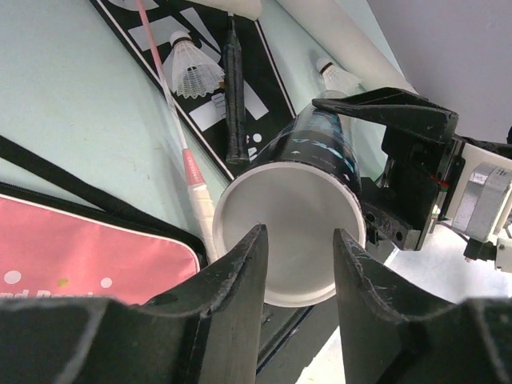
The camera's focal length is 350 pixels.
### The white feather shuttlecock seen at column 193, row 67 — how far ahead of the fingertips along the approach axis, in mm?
327 mm

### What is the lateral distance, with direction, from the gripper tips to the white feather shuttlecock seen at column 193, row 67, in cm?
left by 14.0 cm

